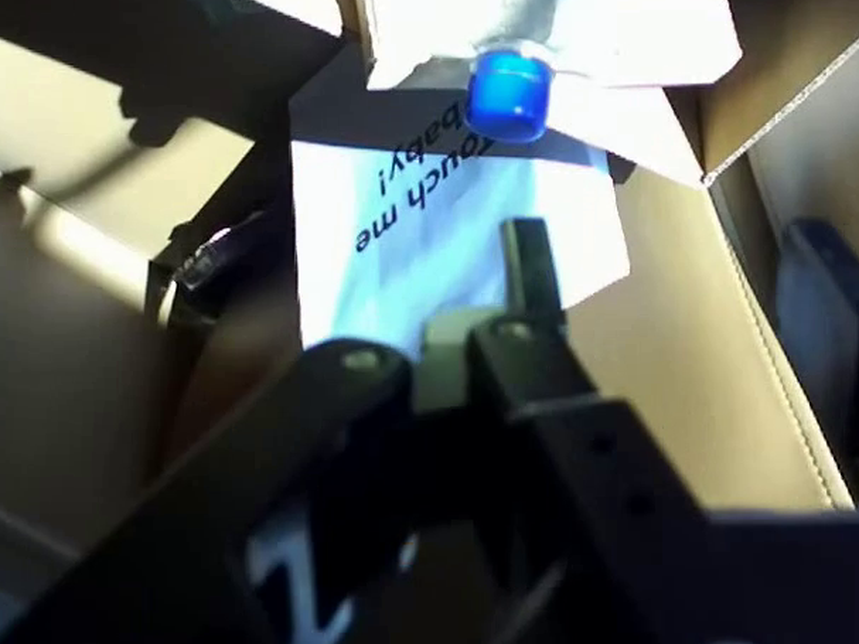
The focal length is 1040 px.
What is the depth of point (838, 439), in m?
0.142
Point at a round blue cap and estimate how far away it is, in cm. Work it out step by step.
Pixel: (510, 79)
Edges: (502, 140), (515, 53)
Size in pixels = √((515 - 502)² + (140 - 53)²) = 88 px
Real size ≈ 3.1 cm
Depth = focal length × real size / size in pixels = 1040 × 3.1 / 88 = 36.6 cm
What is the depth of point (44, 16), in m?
0.731
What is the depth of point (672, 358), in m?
0.472
